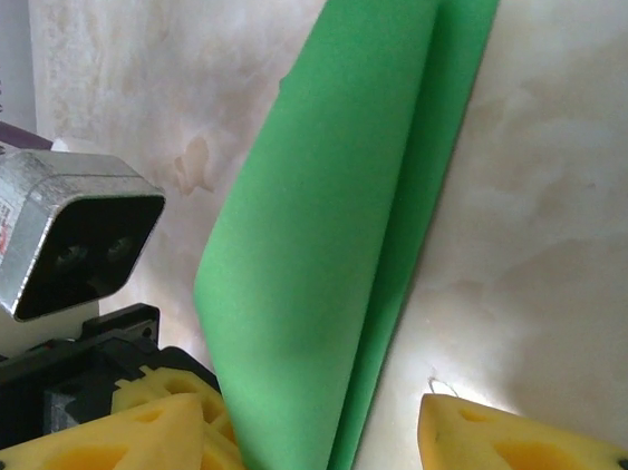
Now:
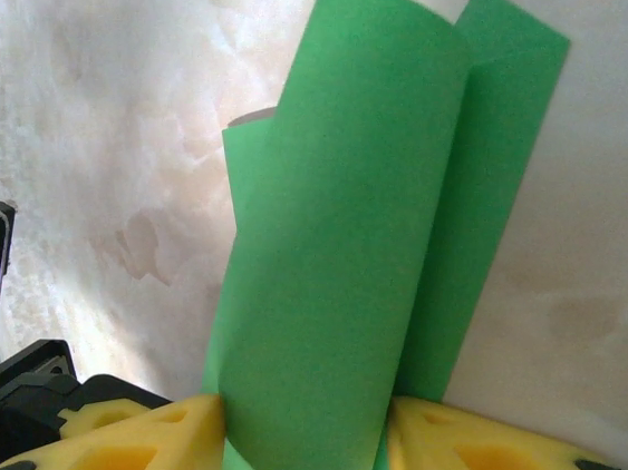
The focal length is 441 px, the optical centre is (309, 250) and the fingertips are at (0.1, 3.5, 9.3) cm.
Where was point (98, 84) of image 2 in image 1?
[181, 35]
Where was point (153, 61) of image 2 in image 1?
[224, 8]
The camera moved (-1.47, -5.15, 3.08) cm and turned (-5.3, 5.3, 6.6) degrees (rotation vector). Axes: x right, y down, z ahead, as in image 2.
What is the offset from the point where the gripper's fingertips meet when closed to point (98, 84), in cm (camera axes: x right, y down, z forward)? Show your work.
Match in image 1: (181, 35)
Lens distortion: small
Without the rotation = (181, 35) rotated by (5.3, -5.3, -6.6) degrees = (99, -7)
Shift in y = -7 - 84 = -91 px
Pixels from centre = -7 - 250 = -257 px
Depth = (focal length * move down - pixels from centre * move ahead) / shift = (441 * (-5.15) - (-257) * 3.08) / (-91) = (-2271.15 - (-791.56)) / (-91) = -1479.59 / (-91) = 16.3 cm
Right of the camera ≈ -7.9 cm
Down from the camera ≈ -6.3 cm
From the fingertips = (right, down, depth) - fingertips = (-7.9, -6.3, 16.3) - (0.1, 3.5, 9.3) = (-8.0, -9.8, 7.0) cm
Would the fingertips close on that exact spot? no
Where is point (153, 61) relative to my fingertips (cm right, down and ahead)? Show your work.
Match in image 1: (224, 8)
Lens distortion: small
Without the rotation = (224, 8) rotated by (5.3, -5.3, -6.6) degrees = (142, -40)
Shift in y = -40 - 61 = -101 px
Pixels from centre = -40 - 250 = -290 px
Depth = (focal length * move down - pixels from centre * move ahead) / shift = (441 * (-5.15) - (-290) * 3.08) / (-101) = (-2271.15 - (-893.2)) / (-101) = -1377.95 / (-101) = 13.6 cm
Right of the camera = (x - centre x) * depth / focal length = (153 - 309) * 13.6 / 441 = -4.8 cm
Down from the camera = (y - centre y) * depth / focal length = (61 - 250) * 13.6 / 441 = -5.8 cm
From the fingertips = (right, down, depth) - fingertips = (-4.8, -5.8, 13.6) - (0.1, 3.5, 9.3) = (-4.9, -9.3, 4.3) cm
Would the fingertips close on that exact spot? no
